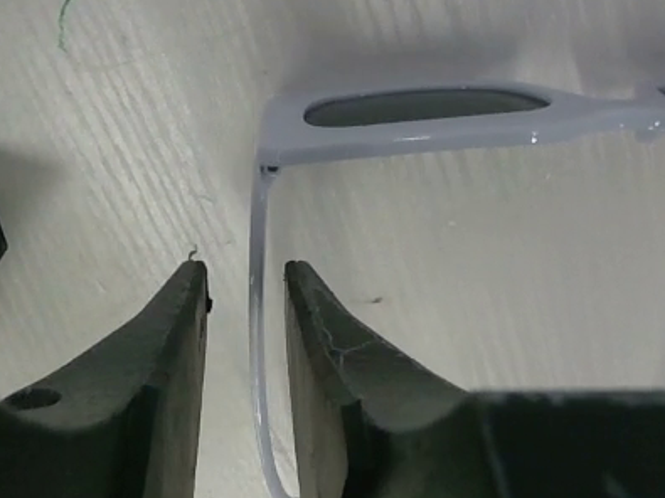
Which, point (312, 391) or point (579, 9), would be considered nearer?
point (312, 391)

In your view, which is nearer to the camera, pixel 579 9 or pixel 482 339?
pixel 579 9

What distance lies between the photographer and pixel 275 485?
223mm

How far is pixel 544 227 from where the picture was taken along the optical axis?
0.595 ft

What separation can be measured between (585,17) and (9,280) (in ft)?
0.543

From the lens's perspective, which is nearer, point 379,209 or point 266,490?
point 379,209

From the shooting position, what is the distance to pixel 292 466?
22.0cm

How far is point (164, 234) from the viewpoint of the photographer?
0.579 ft

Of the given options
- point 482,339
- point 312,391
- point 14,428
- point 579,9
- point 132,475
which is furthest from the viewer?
point 482,339

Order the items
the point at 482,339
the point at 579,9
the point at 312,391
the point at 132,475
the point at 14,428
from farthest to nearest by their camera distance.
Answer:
the point at 482,339 > the point at 579,9 > the point at 312,391 > the point at 132,475 > the point at 14,428

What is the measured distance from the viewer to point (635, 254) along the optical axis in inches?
7.37

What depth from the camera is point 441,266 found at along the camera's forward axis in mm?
186

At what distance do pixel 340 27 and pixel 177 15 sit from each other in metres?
0.039

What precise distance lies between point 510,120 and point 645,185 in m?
0.047

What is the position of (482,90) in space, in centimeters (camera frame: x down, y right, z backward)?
(-3.9, 3.6, -16.1)

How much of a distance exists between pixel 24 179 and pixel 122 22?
51 mm

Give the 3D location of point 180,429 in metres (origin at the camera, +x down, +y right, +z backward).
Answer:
(0.027, -0.023, -0.098)

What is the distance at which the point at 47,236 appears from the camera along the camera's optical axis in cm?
17.5

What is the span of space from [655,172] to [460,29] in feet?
0.210

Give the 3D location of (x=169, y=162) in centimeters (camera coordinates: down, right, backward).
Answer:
(-2.3, -4.2, -16.7)

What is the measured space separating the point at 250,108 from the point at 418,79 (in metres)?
0.042

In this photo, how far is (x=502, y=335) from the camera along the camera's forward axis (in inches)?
7.79

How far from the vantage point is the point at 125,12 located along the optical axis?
0.148m
